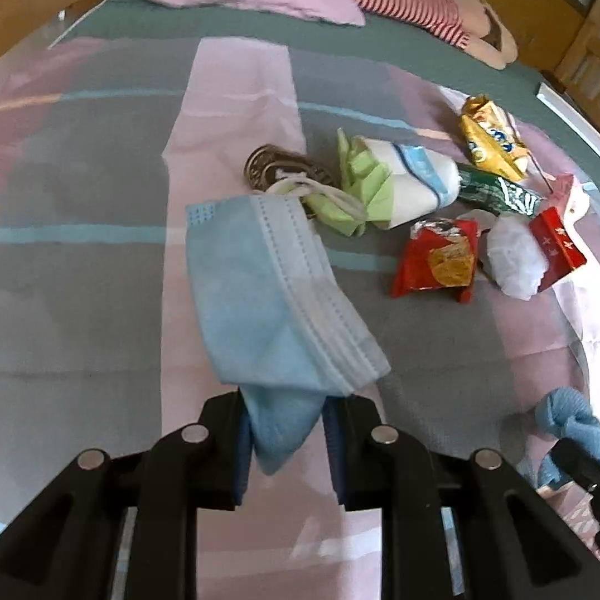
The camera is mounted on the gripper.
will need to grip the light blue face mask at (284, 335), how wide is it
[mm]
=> 38 mm
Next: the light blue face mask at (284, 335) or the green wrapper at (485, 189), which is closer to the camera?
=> The light blue face mask
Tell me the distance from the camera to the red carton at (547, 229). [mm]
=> 216 mm
